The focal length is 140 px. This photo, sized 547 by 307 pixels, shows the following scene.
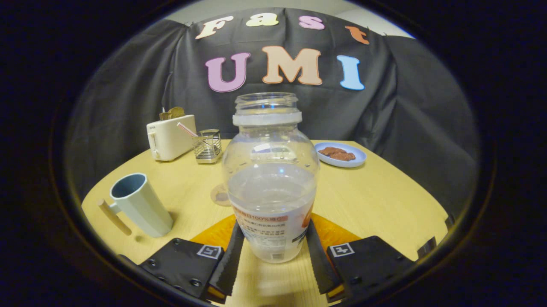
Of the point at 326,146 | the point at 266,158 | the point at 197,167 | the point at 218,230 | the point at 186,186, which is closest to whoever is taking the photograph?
the point at 266,158

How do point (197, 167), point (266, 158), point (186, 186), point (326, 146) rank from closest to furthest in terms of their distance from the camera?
point (266, 158)
point (186, 186)
point (197, 167)
point (326, 146)

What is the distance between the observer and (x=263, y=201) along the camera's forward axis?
0.244 feet

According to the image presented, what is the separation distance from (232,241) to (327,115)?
776 millimetres

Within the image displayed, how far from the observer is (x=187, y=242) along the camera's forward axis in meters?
0.064

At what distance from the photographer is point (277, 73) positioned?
0.630 metres

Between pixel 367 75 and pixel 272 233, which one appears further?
pixel 367 75

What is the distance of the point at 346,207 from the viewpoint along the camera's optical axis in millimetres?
221

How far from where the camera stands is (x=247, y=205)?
0.252 feet

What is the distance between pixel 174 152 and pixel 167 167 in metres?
0.072

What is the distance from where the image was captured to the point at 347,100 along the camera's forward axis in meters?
0.654

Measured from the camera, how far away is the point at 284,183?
2.92 inches

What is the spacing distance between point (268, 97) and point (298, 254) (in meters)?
0.195

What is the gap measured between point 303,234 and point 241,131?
0.350 feet

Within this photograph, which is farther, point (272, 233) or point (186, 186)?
point (186, 186)

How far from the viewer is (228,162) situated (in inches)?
3.17

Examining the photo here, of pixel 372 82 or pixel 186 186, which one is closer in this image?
pixel 186 186

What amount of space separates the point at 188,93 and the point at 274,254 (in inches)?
40.48

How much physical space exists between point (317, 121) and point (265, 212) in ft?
2.424

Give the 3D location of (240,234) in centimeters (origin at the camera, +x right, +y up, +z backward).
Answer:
(-3.3, -7.8, -10.5)

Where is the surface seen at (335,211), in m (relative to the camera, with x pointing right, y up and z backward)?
(0.102, -0.106, -0.214)

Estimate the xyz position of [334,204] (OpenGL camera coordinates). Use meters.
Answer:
(0.106, -0.097, -0.230)

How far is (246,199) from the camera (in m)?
0.076
